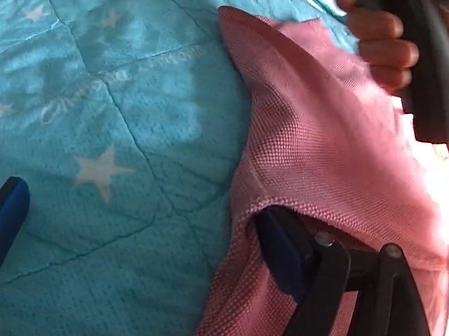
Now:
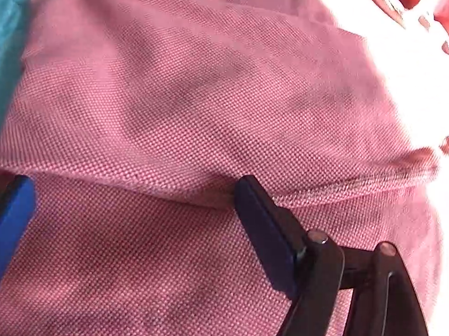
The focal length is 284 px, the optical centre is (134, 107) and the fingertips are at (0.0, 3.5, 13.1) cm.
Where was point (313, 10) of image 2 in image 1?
[404, 137]
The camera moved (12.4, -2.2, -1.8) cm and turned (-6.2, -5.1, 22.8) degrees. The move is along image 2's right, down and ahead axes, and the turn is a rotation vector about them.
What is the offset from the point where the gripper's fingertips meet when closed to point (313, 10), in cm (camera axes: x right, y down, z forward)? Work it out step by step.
In image 1: (404, 137)
Lens distortion: too large to triangulate
Depth by eye: about 15.7 cm
Right of the camera: about 12.1 cm
Down from the camera: about -6.6 cm
From the fingertips = (right, down, depth) - fingertips = (12.1, -6.6, 15.7) - (0.0, 3.5, 13.1) = (12.1, -10.1, 2.6) cm
Between the fingers? no
